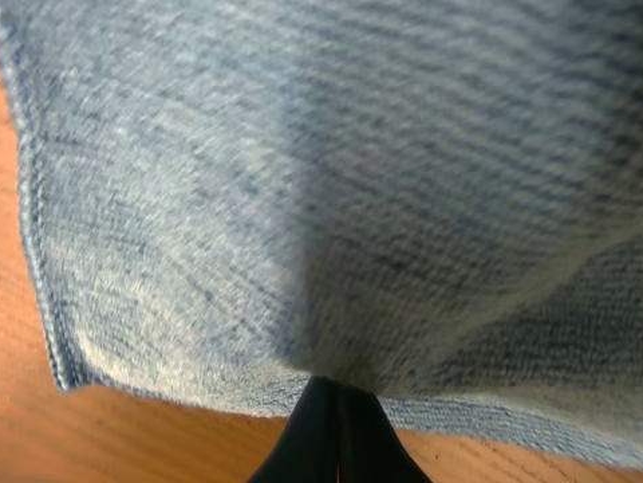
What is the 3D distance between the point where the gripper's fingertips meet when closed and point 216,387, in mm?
29

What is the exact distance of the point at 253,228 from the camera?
79 mm

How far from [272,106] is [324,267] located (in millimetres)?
30

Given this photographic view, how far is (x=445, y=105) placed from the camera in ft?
0.212

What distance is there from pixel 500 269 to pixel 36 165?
0.085 meters

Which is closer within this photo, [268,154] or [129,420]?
[268,154]

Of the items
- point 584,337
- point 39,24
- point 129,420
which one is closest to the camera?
point 39,24

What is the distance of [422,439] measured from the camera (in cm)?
11.5

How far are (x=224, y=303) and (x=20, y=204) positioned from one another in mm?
42

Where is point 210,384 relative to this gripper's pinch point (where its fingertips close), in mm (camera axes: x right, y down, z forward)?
(-28, 0, 9)

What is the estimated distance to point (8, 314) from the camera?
0.099 meters

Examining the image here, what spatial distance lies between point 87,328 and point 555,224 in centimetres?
9.7

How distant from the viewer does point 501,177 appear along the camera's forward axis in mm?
68

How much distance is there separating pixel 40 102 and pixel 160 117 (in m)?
0.021

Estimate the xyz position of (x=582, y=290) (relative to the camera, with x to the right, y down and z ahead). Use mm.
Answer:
(51, 10, 84)

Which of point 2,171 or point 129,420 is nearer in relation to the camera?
point 2,171

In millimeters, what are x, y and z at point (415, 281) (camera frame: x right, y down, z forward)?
(18, 7, 81)

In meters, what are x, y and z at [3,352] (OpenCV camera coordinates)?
(-0.077, 0.027, 0.106)

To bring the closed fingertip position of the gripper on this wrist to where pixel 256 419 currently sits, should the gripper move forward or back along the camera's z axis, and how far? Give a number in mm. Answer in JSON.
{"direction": "forward", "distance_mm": 20}

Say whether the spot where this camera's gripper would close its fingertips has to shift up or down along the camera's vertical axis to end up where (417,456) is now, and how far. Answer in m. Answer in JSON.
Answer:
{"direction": "down", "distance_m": 0.025}

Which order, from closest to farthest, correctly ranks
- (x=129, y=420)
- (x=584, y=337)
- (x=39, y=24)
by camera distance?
(x=39, y=24)
(x=584, y=337)
(x=129, y=420)

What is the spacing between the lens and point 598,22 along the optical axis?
0.056 meters

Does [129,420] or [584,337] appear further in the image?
[129,420]

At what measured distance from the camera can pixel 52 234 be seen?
85mm

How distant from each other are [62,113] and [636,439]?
14.0cm

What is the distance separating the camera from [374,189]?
73 millimetres

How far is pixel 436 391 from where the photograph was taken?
9.8 centimetres
